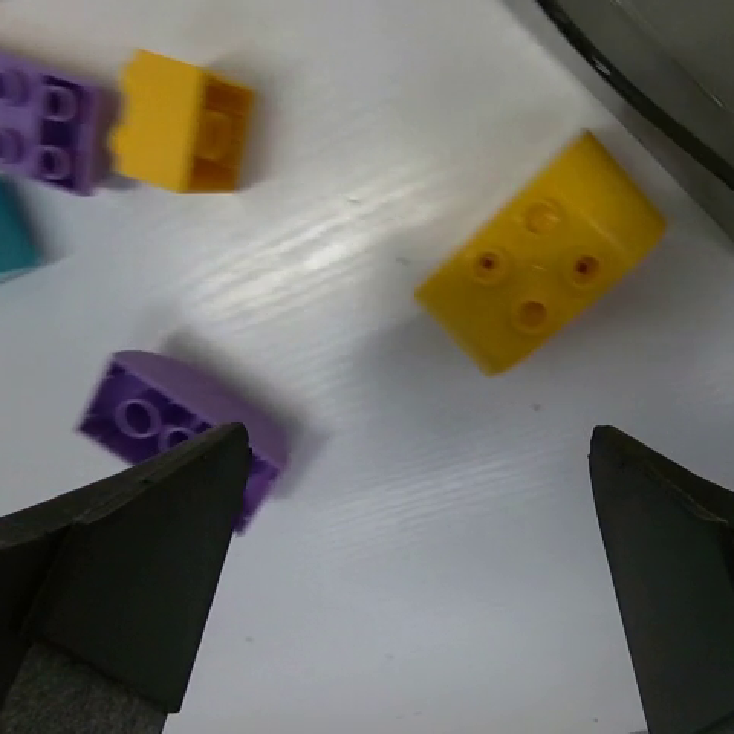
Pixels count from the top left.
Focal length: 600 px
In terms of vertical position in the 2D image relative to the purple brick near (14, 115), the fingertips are further down.
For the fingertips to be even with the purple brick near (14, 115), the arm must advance 3.1 in.
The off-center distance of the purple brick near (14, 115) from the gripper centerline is 4.6 in left.
